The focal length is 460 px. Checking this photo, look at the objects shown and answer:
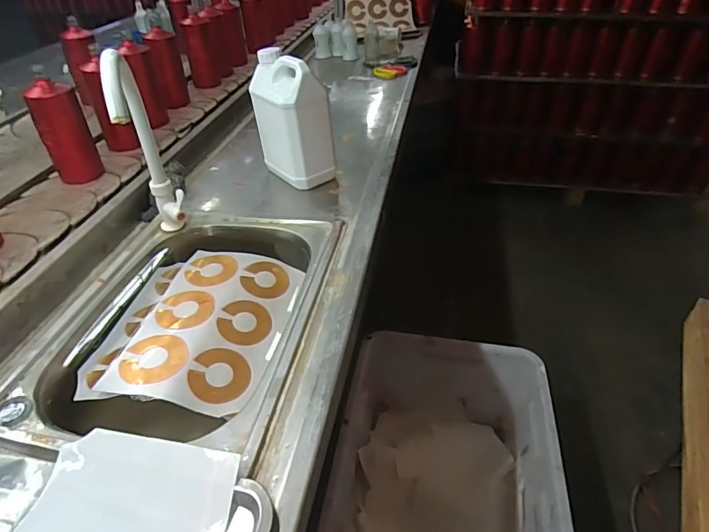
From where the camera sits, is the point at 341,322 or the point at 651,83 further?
the point at 651,83

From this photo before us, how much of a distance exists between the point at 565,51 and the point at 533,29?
0.533 feet

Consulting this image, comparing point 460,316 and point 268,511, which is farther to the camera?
point 460,316

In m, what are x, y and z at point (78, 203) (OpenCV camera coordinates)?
(-0.502, -0.113, 0.831)

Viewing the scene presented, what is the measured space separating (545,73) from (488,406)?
1492 mm

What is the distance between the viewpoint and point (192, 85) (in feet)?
4.498

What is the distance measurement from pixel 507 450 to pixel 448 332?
475 mm

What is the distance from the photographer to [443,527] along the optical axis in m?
0.967

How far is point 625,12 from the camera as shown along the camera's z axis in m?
1.792

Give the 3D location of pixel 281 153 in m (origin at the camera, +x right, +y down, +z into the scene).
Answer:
(-0.142, -0.220, 0.893)

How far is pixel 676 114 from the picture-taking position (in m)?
1.895

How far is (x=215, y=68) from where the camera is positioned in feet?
4.523

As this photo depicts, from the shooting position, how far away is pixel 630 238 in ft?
7.246

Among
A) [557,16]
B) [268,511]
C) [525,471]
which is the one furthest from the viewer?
[557,16]

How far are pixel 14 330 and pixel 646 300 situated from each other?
194.3 cm

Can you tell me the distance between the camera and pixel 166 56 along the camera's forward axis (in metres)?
1.167

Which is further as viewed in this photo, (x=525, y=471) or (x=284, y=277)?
(x=525, y=471)

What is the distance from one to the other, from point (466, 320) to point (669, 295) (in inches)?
33.79

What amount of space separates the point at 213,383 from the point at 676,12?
85.81 inches

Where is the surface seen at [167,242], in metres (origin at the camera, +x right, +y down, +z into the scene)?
(-0.326, -0.041, 0.796)

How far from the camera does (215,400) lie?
569 mm

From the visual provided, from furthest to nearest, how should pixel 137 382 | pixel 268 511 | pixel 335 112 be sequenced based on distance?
pixel 335 112 → pixel 137 382 → pixel 268 511

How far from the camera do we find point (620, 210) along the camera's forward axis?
2.200 metres
